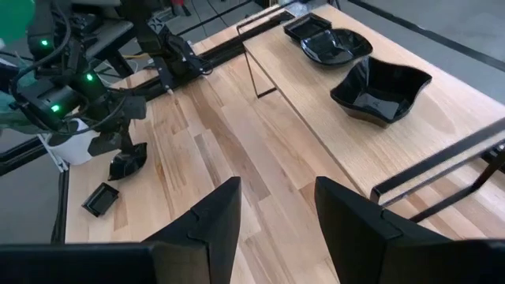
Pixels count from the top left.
I need to line up with the glossy black mini shaped plate @ (375,93). How far sideways? Reply in plain English.
About 14.6 centimetres right, I think.

how far ahead along the gripper direction is the glossy black mini shaped plate @ (375,93)
Reply in plain English.
Close to 24.3 centimetres.

